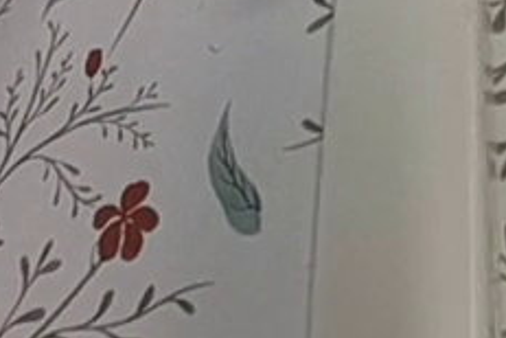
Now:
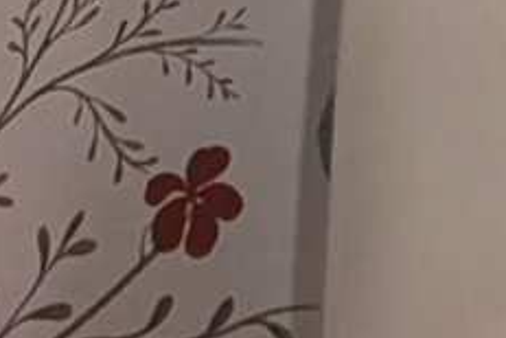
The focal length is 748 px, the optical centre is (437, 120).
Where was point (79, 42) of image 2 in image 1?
[45, 123]
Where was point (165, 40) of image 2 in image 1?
[104, 113]
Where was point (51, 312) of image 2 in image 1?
[31, 316]
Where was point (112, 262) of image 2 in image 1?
[72, 273]
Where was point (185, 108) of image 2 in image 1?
[118, 158]
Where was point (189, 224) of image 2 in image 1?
[123, 238]
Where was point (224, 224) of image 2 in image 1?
[147, 235]
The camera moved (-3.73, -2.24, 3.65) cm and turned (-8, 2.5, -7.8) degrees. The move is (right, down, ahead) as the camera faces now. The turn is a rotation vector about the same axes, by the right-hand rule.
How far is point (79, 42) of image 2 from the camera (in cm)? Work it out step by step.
Match in image 1: (45, 123)
Lens distortion: too large to triangulate
Depth by eye: about 13.1 cm
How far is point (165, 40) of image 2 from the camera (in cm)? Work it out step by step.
Match in image 1: (104, 113)
Lens distortion: too large to triangulate
Depth by eye: about 12.9 cm
